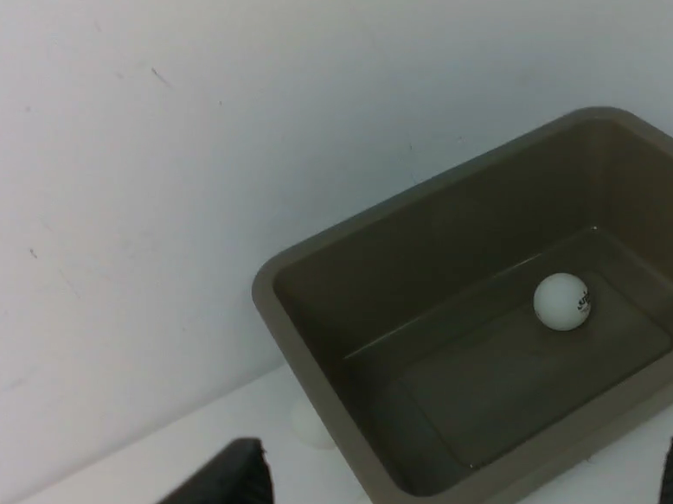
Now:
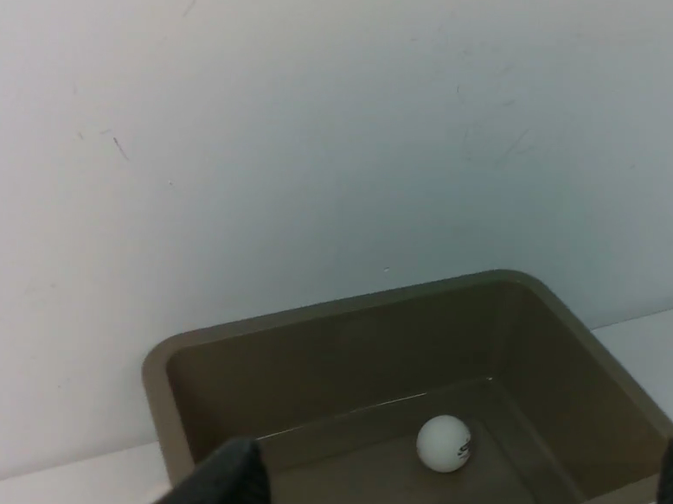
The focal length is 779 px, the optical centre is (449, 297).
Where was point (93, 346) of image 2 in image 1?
[201, 285]
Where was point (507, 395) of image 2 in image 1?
[617, 239]
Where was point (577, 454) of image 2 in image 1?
out of view
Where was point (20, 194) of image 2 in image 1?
[84, 153]
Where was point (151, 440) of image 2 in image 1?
[282, 363]
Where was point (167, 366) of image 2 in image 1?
[274, 289]
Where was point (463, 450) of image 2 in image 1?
[582, 304]
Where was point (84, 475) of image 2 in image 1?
[231, 406]
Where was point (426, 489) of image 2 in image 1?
[555, 350]
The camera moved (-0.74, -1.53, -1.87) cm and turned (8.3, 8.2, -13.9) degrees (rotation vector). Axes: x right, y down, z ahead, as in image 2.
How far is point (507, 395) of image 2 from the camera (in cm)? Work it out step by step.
In image 1: (617, 239)
Lens distortion: small
Corrected for the turn = (617, 239) rotated by (-8.3, -8.2, 13.9) degrees = (500, 379)
Disparity in y = 379 − 395 = -16 px
Pixels from centre = 379 − 297 = 82 px
Depth = (focal length × move down − pixels from centre × move ahead) / disparity = (779 × (-1.53) − 82 × (-1.87)) / (-16) = (-1191.87 − (-153.34)) / (-16) = -1038.53 / (-16) = 64.9 cm
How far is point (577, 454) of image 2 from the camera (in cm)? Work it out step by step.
In image 1: out of view, so can't triangulate
Estimated depth ≈ 58.4 cm
